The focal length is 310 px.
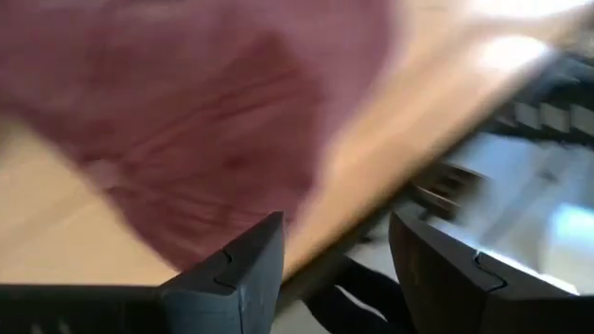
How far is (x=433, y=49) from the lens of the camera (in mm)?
276

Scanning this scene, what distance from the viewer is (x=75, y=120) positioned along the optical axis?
161mm

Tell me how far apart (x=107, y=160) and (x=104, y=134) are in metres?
0.015

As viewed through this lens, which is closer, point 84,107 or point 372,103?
point 84,107

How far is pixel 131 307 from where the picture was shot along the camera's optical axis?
0.035 meters

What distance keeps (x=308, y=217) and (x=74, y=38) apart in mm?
188

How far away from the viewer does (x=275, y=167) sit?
22.6cm

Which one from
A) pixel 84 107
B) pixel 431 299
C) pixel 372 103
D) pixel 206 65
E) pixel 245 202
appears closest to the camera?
pixel 431 299

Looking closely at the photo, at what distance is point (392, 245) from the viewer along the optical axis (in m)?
0.095

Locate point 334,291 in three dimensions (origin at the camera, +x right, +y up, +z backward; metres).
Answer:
(0.034, -0.115, -0.280)

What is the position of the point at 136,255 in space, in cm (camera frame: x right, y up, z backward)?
(-10.1, -5.6, -19.2)

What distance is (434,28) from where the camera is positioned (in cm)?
27.1

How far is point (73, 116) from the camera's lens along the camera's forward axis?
16.0 centimetres

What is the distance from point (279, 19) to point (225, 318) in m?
0.193

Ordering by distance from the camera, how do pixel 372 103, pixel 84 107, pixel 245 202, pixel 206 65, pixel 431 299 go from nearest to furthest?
pixel 431 299
pixel 84 107
pixel 206 65
pixel 245 202
pixel 372 103

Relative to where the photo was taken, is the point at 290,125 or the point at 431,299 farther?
the point at 290,125

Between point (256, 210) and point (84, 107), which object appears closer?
point (84, 107)

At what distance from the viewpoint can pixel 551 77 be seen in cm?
39.3

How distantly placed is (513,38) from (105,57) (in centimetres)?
38.7

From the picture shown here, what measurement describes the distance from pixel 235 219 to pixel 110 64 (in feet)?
0.395

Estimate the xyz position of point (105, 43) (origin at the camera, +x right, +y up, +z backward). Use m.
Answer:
(-0.100, 0.064, -0.161)

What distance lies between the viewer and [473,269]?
0.062m
